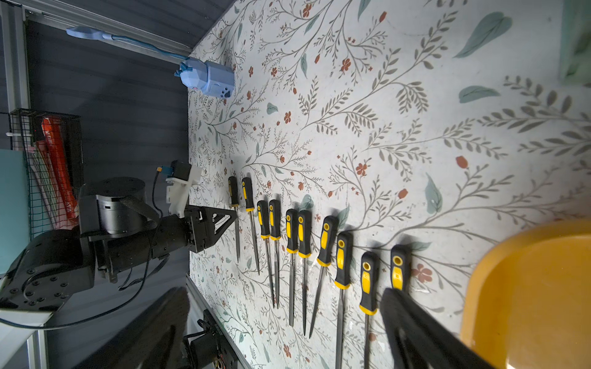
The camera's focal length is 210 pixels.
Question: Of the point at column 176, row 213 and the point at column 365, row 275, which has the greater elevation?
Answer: The point at column 176, row 213

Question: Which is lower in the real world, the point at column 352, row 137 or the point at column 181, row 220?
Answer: The point at column 352, row 137

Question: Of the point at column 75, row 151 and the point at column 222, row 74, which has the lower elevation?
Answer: The point at column 222, row 74

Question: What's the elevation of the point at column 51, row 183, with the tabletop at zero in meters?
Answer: 0.306 m

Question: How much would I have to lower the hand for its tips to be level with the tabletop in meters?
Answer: 0.154 m

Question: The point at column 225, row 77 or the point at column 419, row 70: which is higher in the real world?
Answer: The point at column 225, row 77

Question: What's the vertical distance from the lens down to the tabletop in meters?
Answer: 0.215 m

